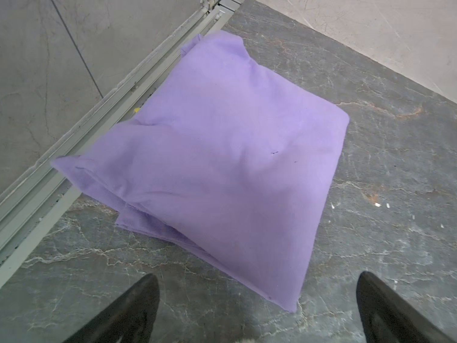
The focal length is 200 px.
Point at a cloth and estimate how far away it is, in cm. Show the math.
Position in the image: (213, 173)
Opposite edges: (171, 241), (259, 65)
Apparent size = sqrt((259 - 171)^2 + (241 - 65)^2) = 197 px
True size ≈ 19.3 cm
Distance from the camera = focal length * true size / apparent size = 200 * 19.3 / 197 = 19.6 cm
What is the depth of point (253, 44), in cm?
30.4
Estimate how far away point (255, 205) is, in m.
0.177
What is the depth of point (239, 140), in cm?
19.8
